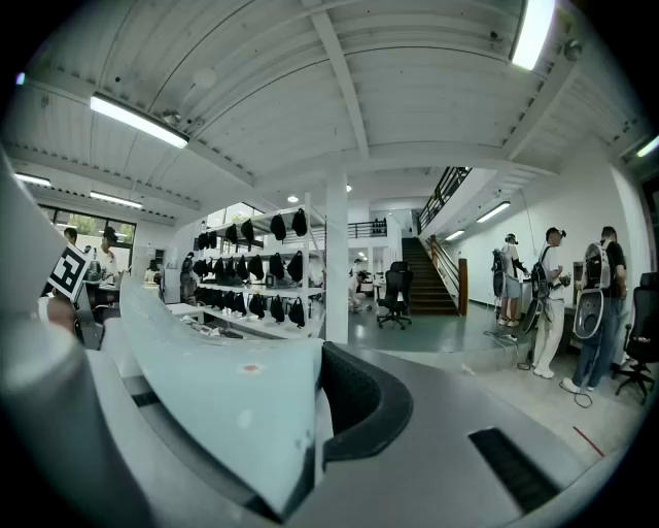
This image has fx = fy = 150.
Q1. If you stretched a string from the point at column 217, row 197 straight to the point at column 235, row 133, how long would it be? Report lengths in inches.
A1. 71.3

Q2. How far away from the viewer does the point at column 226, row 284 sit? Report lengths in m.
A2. 1.943

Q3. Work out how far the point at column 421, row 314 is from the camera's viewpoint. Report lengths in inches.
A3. 123.9

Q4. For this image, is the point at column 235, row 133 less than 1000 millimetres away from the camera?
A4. No.

